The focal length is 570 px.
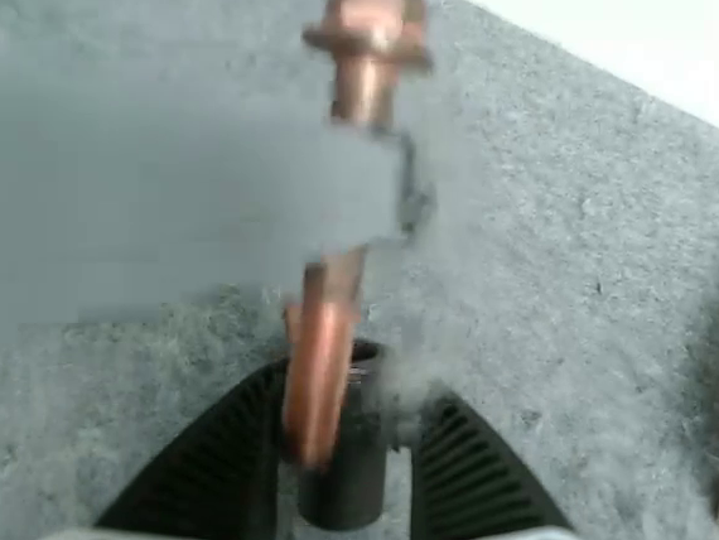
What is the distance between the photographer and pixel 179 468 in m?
0.088

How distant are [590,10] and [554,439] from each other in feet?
1.095

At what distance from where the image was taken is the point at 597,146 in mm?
349

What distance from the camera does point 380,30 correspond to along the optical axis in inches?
3.09

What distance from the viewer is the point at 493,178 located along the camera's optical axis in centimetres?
31.0

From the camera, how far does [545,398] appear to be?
0.728ft

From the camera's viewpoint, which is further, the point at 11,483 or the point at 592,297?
the point at 592,297

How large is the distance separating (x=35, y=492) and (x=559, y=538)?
0.159 m

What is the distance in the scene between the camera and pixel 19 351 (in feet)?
0.659

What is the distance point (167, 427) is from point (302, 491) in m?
0.087

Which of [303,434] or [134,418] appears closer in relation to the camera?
[303,434]

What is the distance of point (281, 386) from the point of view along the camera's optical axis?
0.115 m

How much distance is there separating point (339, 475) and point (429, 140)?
0.242m

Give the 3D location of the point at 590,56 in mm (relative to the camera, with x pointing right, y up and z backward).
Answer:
(175, 161, -424)

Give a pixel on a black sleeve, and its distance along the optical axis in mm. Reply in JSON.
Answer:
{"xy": [342, 480], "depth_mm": 116}

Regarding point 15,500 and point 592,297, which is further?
point 592,297

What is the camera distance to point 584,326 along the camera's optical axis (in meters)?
0.250

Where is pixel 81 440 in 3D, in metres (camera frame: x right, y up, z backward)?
(-0.088, -0.054, -0.184)
